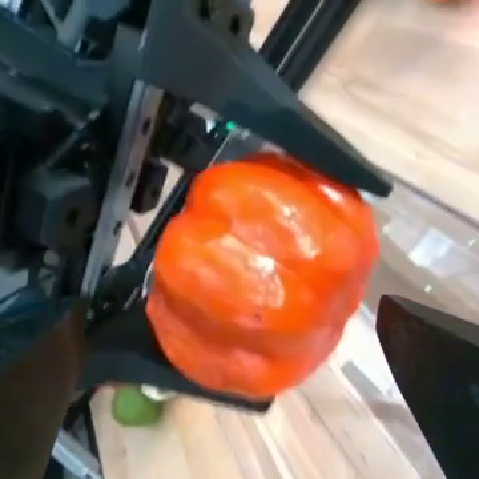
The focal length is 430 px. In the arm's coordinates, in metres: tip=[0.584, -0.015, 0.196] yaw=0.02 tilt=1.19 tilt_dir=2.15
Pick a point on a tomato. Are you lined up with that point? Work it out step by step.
Tomato: at (265, 254)
Where the gripper would land if lowered vertically: (266, 323)
Offset right in the picture: about 0.007 m
Offset up in the picture: about 0.015 m
Picture right, in the arm's axes = (cos(yaw), sin(yaw)) = (cos(0.02), sin(0.02)) = (1.000, 0.020)
Picture up, in the arm's axes = (-sin(yaw), cos(yaw)) = (-0.020, 1.000)
Move = offset right * picture right + offset up * picture up = 0.007 * (1.000, 0.020) + 0.015 * (-0.020, 1.000) = (0.007, 0.015) m
Goal = tip + move = (0.584, -0.015) + (0.007, 0.015) = (0.591, 0.000) m
Length of the move = sqrt(0.007^2 + 0.015^2) = 0.017 m
Lined up (within 0.02 m)? 0.017 < 0.02, so yes
